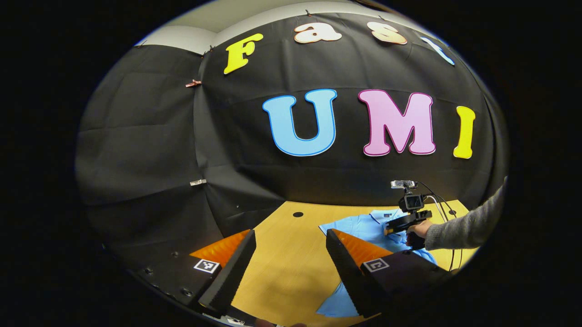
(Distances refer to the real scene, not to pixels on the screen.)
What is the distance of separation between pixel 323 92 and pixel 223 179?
2.429ft

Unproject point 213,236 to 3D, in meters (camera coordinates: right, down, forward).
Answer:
(-0.500, 0.516, 0.748)

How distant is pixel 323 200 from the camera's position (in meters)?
0.80

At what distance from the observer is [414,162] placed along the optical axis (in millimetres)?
474

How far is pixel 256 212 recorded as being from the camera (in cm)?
90.1

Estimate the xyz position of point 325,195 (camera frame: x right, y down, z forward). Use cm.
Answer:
(19.7, 18.5, 76.9)

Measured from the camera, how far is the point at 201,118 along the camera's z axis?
70.3cm

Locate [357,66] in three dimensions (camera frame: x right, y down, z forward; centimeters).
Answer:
(28.8, -48.5, 43.2)

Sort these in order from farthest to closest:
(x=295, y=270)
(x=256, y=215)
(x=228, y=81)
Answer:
(x=256, y=215), (x=228, y=81), (x=295, y=270)

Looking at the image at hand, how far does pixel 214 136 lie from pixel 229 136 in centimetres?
10.0

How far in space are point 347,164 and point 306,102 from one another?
0.36m

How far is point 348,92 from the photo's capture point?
1.612ft

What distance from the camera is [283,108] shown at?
608mm

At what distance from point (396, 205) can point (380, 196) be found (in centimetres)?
13.3

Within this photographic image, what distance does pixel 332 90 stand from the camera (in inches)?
20.04

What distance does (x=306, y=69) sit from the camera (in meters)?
0.51

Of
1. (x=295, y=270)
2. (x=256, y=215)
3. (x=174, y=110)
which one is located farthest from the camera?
(x=256, y=215)

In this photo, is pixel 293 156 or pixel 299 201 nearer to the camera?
pixel 293 156

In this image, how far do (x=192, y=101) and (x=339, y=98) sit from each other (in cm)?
81.3

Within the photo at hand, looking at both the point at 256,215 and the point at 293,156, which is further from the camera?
the point at 256,215

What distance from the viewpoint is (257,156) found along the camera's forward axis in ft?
2.51

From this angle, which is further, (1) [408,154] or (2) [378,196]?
(2) [378,196]

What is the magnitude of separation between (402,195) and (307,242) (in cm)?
54.0
